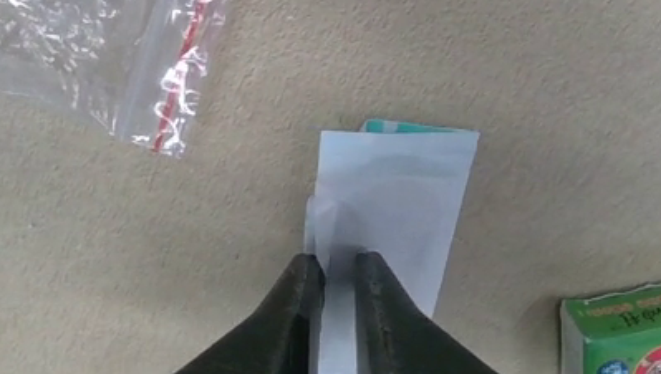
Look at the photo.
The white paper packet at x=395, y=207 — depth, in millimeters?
148
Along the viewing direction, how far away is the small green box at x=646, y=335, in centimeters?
14.9
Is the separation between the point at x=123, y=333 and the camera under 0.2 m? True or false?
true
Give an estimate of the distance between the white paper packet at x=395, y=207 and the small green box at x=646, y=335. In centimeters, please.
5.9
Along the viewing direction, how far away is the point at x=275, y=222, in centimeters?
14.7
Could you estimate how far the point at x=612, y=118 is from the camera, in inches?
5.7
